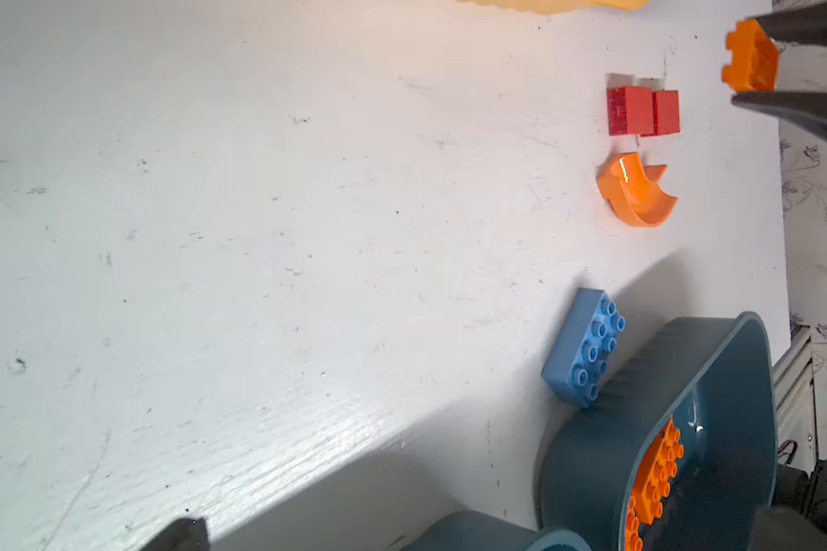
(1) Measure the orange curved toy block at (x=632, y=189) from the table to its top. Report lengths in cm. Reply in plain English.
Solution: It's 1.5 cm tall.
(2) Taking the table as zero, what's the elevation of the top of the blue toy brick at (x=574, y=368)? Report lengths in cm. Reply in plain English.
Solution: It reaches 2.3 cm.
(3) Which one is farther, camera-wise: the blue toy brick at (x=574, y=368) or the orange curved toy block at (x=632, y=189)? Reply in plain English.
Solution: The orange curved toy block lies farther out.
